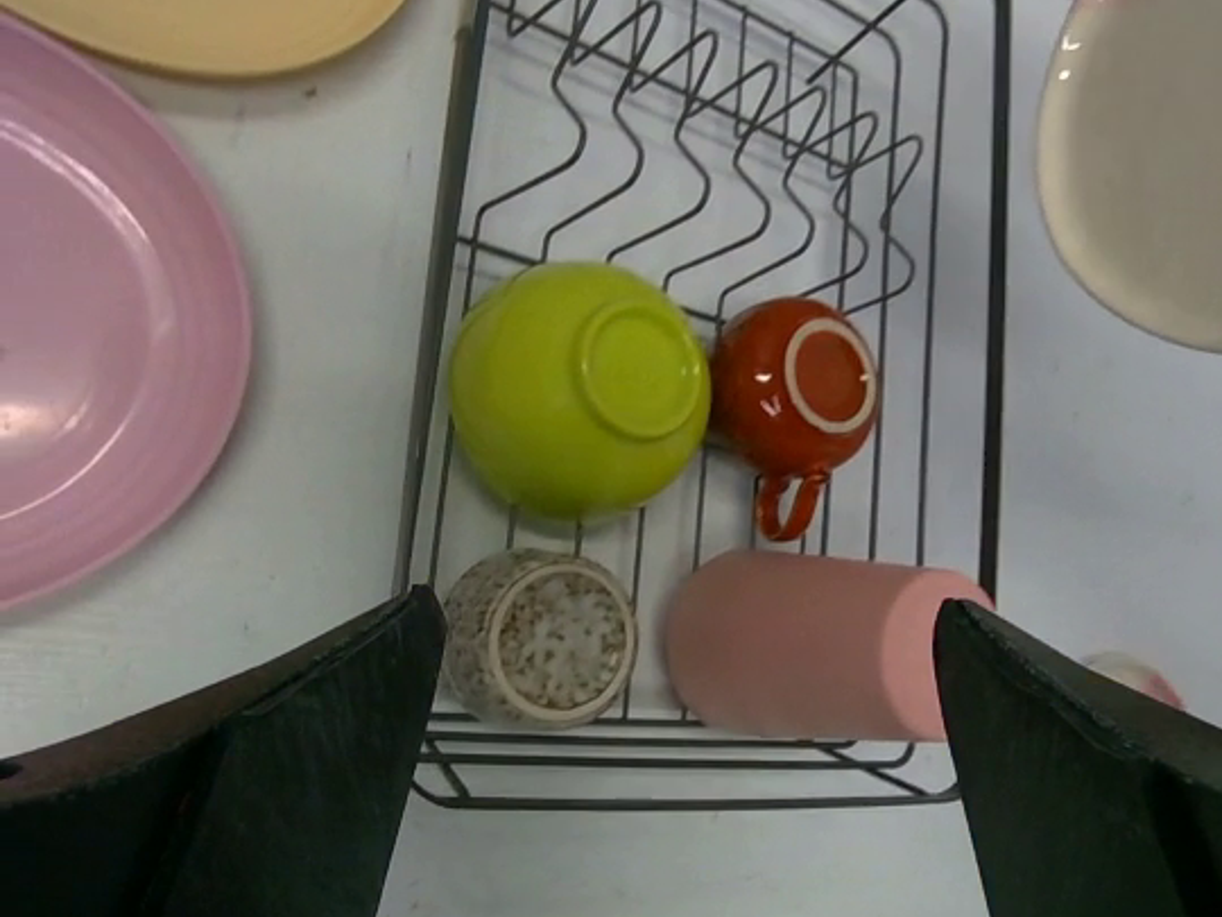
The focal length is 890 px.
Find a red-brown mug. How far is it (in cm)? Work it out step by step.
Pixel: (793, 367)
Endpoints: (755, 309), (830, 474)
Apparent span = √((830 − 755)² + (474 − 309)²) = 181 px
True span ≈ 7.9 cm
Distance = focal length × true span ÷ apparent span = 890 × 7.9 ÷ 181 = 38.8 cm
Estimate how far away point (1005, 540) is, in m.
0.567
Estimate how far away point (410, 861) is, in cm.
35.1
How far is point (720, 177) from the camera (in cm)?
46.6
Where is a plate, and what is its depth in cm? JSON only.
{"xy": [123, 286], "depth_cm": 30.8}
